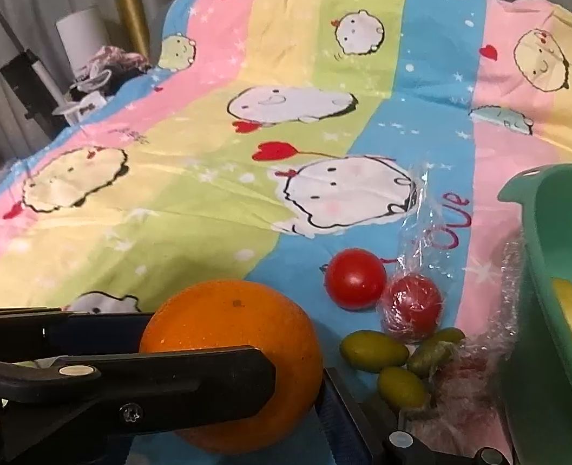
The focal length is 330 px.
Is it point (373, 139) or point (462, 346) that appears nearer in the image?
point (462, 346)

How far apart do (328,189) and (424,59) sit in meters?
0.33

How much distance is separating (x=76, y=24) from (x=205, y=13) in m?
0.68

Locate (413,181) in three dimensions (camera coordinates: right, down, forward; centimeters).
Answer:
(10.6, -4.5, 26.2)

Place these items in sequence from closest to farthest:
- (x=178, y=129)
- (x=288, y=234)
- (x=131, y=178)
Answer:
(x=288, y=234)
(x=131, y=178)
(x=178, y=129)

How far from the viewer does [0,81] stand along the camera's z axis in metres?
1.20

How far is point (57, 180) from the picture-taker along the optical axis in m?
0.32

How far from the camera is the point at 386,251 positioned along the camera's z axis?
0.20m

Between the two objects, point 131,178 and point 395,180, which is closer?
point 395,180

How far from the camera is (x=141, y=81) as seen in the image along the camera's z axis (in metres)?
0.52

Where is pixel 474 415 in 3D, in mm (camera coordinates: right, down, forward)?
(80, 68, 104)

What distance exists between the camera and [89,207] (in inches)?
10.65

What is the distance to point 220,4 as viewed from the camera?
49.7cm

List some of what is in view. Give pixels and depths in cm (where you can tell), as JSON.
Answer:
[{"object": "floor cleaner", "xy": [27, 68], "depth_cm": 90.2}, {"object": "wrapped red fruit", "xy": [414, 305], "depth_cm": 14.3}, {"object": "red tomato", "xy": [356, 278], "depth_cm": 16.4}, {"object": "orange", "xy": [233, 328], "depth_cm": 9.4}, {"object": "green bowl", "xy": [556, 422]}]

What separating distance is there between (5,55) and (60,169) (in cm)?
160.3

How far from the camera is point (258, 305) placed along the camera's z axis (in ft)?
0.34

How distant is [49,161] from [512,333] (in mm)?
494

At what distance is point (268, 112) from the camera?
38.9 centimetres
